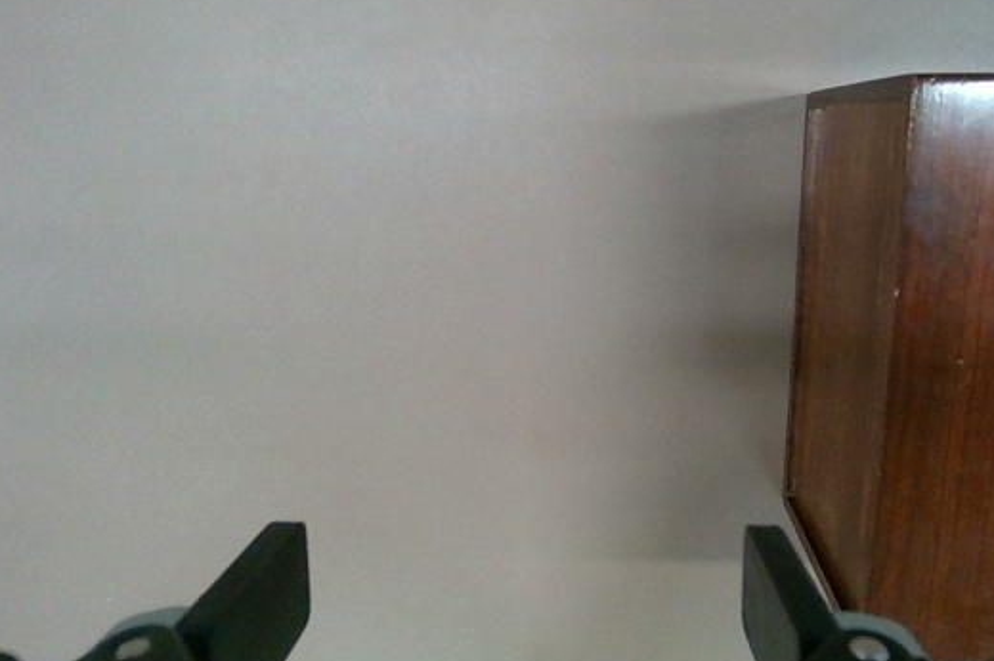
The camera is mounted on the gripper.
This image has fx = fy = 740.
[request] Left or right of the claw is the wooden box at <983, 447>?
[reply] Right
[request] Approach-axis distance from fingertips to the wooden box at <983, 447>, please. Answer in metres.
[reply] 0.241 metres
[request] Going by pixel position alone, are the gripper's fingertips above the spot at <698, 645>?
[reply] Yes
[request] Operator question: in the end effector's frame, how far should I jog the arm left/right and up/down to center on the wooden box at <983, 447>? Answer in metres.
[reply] 0.238 metres to the right / 0.049 metres down
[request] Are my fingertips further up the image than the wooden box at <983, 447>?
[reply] No
